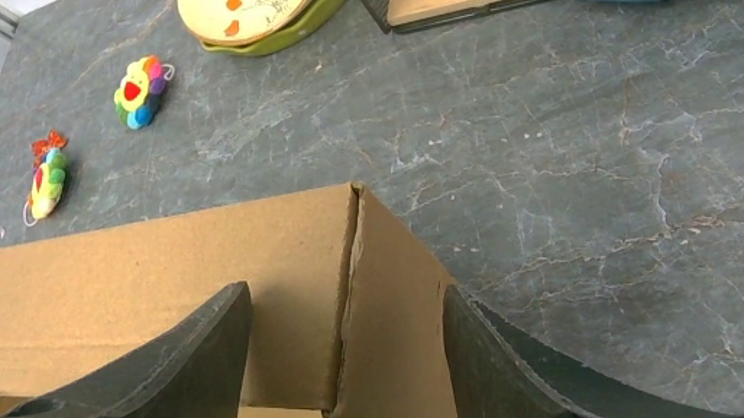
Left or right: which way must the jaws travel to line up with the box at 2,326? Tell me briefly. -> It's left for the box at 2,326.
